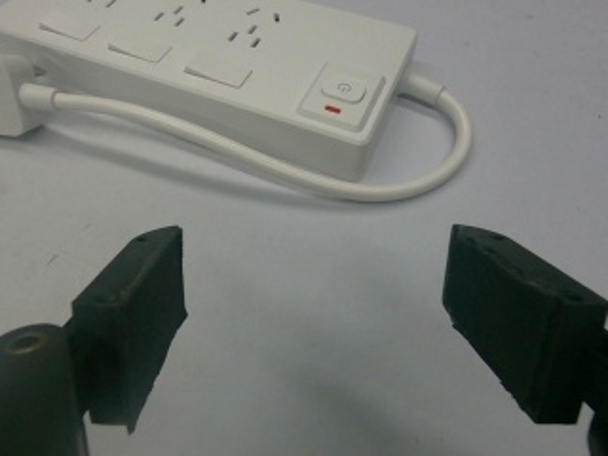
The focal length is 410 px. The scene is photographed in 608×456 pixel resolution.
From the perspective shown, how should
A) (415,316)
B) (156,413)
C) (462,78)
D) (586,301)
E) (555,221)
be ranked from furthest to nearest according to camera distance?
(462,78), (555,221), (415,316), (156,413), (586,301)

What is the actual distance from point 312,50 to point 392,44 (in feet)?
0.13

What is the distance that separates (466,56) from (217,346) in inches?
8.03

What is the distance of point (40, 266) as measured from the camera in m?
0.16

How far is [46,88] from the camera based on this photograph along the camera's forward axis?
6.97 inches

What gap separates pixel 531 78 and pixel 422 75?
0.06 metres

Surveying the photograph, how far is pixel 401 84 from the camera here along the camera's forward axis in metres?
0.21

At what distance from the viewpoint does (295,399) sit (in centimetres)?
13.9

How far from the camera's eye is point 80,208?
0.572 ft

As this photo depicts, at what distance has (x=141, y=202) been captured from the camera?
177 millimetres

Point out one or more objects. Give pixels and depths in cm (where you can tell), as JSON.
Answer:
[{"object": "cable", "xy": [409, 192]}, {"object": "power strip", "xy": [255, 65], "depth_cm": 19.0}, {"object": "square switch button", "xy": [341, 92], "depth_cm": 17.9}]

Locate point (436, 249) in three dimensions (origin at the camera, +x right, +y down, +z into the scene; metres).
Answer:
(0.053, 0.009, 0.171)

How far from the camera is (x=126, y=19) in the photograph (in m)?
0.21

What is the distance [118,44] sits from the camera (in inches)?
7.67

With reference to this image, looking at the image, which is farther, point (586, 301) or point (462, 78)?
point (462, 78)

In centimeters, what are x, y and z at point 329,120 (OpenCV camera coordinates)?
(1.0, -4.4, 17.2)

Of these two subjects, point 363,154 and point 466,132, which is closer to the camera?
point 363,154

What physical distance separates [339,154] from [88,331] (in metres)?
0.13
